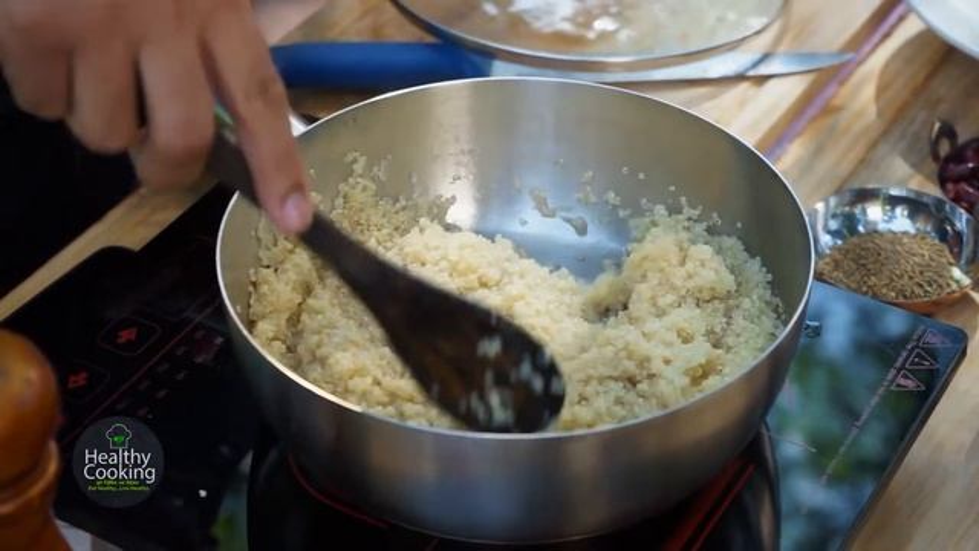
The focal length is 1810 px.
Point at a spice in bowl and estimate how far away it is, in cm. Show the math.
Pixel: (892, 267)
Endpoints: (819, 262), (967, 276)
Size in the image = √((967 - 819)² + (276 - 262)²) = 149 px
Physical size ≈ 7.2 cm
Distance from the camera = focal length · physical size / size in the image = 1810 · 7.2 / 149 = 87.5 cm
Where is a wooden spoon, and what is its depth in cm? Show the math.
Pixel: (432, 325)
Endpoints: (211, 150), (551, 420)
Size in the image = √((551 - 211)² + (420 - 150)²) = 434 px
Physical size ≈ 18.3 cm
Distance from the camera = focal length · physical size / size in the image = 1810 · 18.3 / 434 = 76.3 cm
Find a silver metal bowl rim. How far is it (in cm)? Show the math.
Pixel: (526, 435)
Endpoints: (224, 297), (811, 260)
Size in the image = √((811 - 224)² + (297 - 260)²) = 588 px
Physical size ≈ 23.2 cm
Distance from the camera = focal length · physical size / size in the image = 1810 · 23.2 / 588 = 71.4 cm
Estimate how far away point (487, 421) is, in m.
0.745
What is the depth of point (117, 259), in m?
0.870
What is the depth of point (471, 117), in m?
0.886
